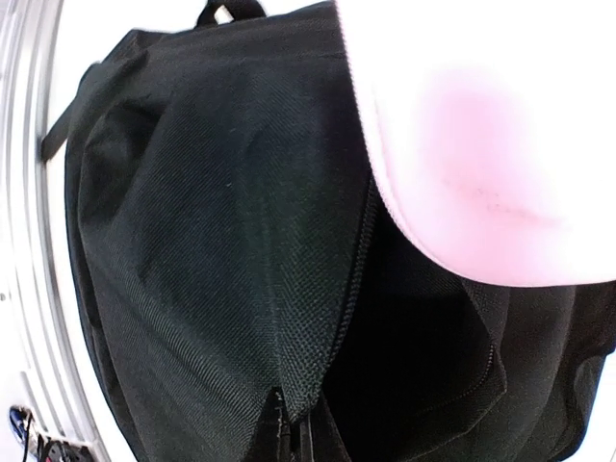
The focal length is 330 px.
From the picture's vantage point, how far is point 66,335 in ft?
0.86

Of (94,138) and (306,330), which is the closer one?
(306,330)

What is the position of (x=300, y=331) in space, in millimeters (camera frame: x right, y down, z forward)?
(0, 28, 89)

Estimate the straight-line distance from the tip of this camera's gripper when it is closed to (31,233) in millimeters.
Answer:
308

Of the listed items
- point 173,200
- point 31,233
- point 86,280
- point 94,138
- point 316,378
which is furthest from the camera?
point 31,233

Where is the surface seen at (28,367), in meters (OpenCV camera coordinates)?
(-0.296, 0.147, 0.254)

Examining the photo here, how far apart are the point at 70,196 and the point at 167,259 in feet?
0.47

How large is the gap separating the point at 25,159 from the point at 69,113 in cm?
6.7

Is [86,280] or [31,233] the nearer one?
[86,280]

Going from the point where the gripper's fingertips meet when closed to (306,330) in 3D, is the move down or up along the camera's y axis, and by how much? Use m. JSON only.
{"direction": "up", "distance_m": 0.024}

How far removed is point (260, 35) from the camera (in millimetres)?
180

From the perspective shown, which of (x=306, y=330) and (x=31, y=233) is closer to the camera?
(x=306, y=330)

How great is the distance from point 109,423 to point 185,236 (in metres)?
0.29

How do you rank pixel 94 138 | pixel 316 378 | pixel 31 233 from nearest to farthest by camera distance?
pixel 316 378, pixel 94 138, pixel 31 233

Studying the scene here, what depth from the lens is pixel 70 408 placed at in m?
0.26

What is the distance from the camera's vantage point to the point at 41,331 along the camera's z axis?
0.829ft

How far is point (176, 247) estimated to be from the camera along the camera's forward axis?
0.455 ft

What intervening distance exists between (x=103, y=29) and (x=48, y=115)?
10.0cm

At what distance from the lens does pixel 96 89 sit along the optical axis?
0.20m

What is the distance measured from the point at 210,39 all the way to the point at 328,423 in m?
0.22

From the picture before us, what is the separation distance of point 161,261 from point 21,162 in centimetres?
25.0

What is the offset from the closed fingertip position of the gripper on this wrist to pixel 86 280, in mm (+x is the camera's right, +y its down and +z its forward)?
(-167, -14, 123)

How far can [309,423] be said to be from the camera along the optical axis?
7.3cm

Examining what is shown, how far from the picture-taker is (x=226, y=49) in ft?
0.60

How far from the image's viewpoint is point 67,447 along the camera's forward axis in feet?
0.84

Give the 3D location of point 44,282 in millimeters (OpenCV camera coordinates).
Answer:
(-246, 49, 251)
